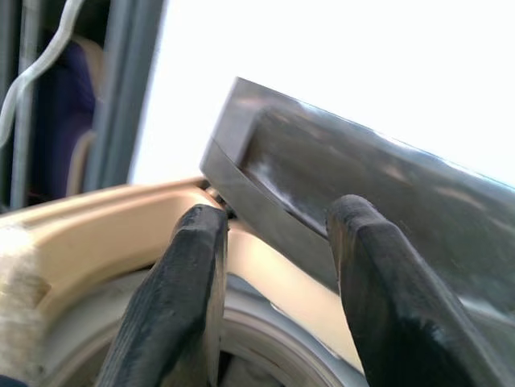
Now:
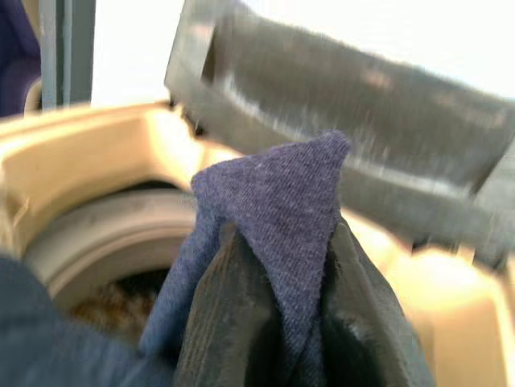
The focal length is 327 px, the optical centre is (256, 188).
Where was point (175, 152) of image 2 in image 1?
hidden
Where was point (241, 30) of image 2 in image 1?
[278, 125]
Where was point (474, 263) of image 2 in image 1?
out of view
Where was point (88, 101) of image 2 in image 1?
[130, 161]
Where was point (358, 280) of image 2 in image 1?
on the gripper
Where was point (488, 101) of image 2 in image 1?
out of view
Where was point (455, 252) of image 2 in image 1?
out of view
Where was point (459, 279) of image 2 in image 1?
out of view
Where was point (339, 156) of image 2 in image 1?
moved
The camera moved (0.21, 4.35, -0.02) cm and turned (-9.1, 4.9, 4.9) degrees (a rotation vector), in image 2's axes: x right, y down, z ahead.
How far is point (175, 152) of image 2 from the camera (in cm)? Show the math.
In image 1: hidden, so can't triangulate
Estimated depth ≈ 41.9 cm
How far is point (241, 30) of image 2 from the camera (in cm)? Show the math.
In image 1: (278, 125)
Lens distortion: small
Corrected for the turn = (278, 125) rotated by (9.1, -4.9, -4.9) degrees = (242, 69)
Disparity in y = 69 - 30 = 39 px
Pixels from centre = 69 - 188 = -119 px
Depth = (focal length × move down - pixels from centre × move ahead) / disparity = (327 × 4.35 - (-119) × (-0.02)) / 39 = (1422.45 - 2.38) / 39 = 1420.07 / 39 = 36.4 cm
